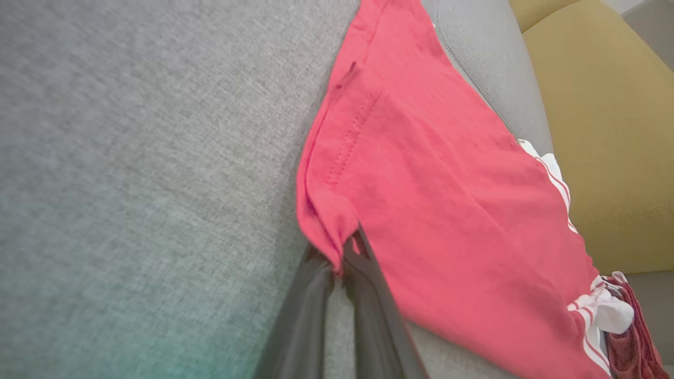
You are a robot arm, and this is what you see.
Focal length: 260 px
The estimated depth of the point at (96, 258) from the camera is 6.4 cm.
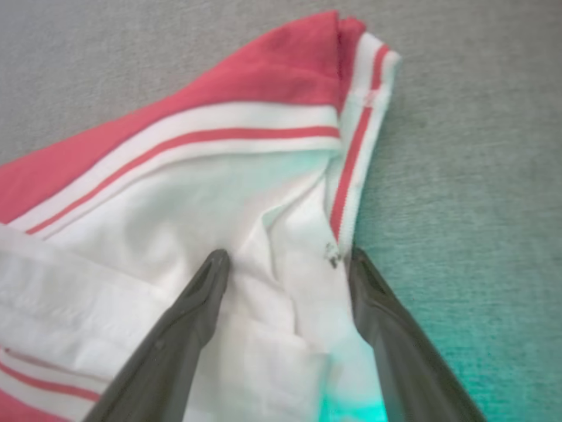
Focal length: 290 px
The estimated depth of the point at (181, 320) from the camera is 7.3 cm.
